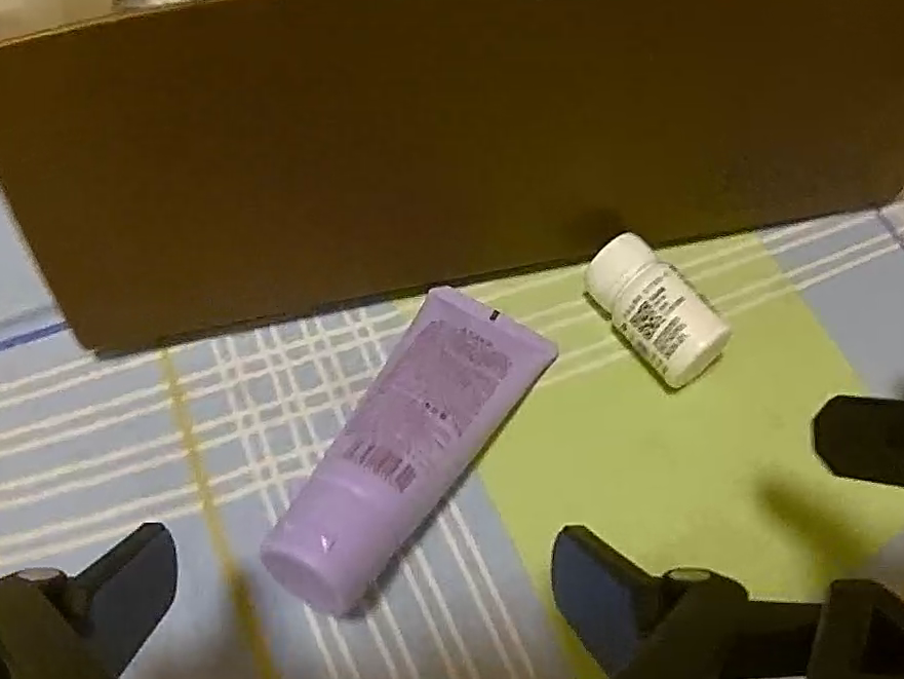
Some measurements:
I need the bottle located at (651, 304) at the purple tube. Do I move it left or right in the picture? left
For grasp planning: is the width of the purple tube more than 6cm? no
